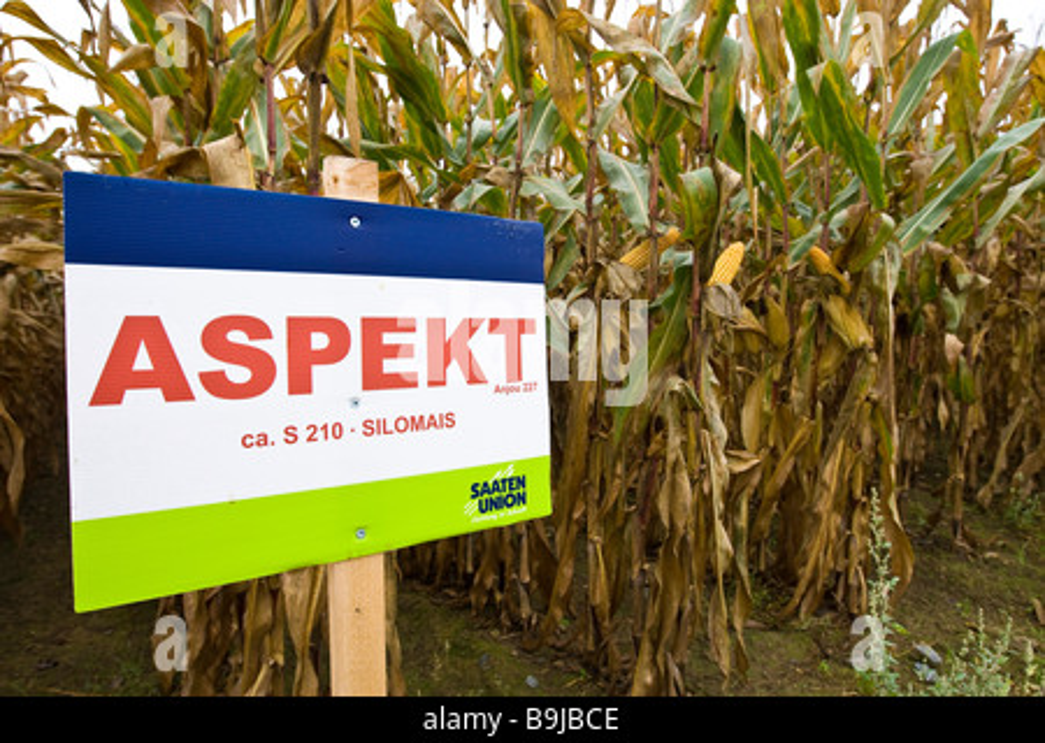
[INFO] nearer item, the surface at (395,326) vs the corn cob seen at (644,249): surface at (395,326)
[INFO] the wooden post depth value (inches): 39
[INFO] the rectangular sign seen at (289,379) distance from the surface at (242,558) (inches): 9
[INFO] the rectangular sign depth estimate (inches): 36
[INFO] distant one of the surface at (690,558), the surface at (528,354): surface at (690,558)
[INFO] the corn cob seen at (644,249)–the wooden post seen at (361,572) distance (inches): 35
